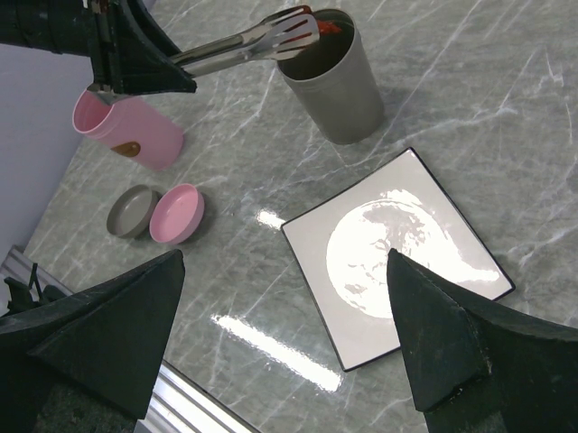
Estimate depth: the surface at (402,260). Measure in inches. Digits only.

5.1

Estimate depth: the surface at (258,299). Measure in inches. Digits only.

20.6

Estimate depth: the surface at (332,26). Measure in inches. Digits only.

16.8

Estimate depth: the surface at (517,262). Measure in inches. Digits only.

15.9

Estimate depth: the surface at (425,227). Measure in inches. Digits only.

17.4

